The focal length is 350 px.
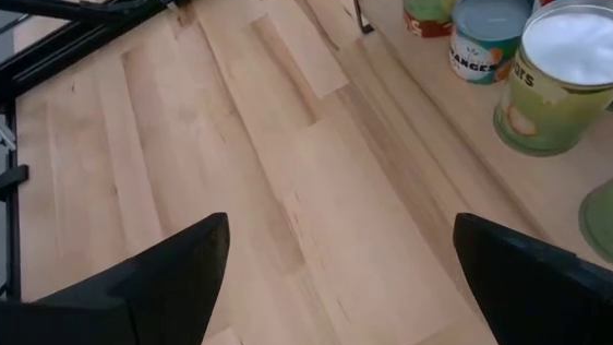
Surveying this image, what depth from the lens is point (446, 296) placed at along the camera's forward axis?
0.306 m

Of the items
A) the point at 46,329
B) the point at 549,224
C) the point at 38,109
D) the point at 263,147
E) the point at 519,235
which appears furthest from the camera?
the point at 38,109

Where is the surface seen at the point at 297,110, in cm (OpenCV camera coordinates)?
(-1.1, -7.3, 42.5)

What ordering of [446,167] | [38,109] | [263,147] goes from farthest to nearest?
1. [38,109]
2. [263,147]
3. [446,167]

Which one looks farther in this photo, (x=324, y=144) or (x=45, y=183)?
(x=45, y=183)

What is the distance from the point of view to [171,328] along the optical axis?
0.241ft

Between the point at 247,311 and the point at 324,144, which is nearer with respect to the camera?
the point at 247,311

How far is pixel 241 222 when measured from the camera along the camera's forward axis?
0.389 m

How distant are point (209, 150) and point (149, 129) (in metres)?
0.106

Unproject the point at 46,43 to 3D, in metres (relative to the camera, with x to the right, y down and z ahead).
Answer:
(-0.435, -0.216, 0.597)

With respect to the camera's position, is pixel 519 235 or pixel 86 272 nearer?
pixel 519 235

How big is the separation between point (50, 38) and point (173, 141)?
34.7cm

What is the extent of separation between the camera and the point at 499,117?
0.288 m

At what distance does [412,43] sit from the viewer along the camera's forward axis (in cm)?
36.1

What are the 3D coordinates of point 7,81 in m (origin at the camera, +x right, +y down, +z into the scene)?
(-0.482, -0.147, 0.578)

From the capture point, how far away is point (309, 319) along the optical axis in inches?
13.04

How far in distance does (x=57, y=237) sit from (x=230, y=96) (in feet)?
0.923

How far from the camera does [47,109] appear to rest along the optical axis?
55.9 centimetres

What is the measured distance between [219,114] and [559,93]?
1.187ft

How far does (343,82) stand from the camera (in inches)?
16.59

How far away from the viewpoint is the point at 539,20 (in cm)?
22.4

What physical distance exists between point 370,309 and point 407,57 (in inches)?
9.68

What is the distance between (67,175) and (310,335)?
1.303ft
